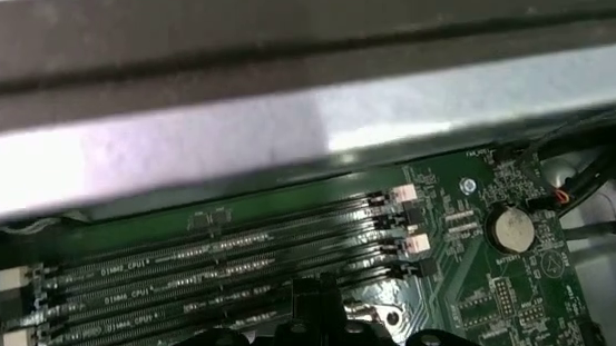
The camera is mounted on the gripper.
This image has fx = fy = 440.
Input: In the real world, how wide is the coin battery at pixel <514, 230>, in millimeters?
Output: about 24 millimeters
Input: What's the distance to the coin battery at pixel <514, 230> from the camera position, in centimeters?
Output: about 19.9 centimeters
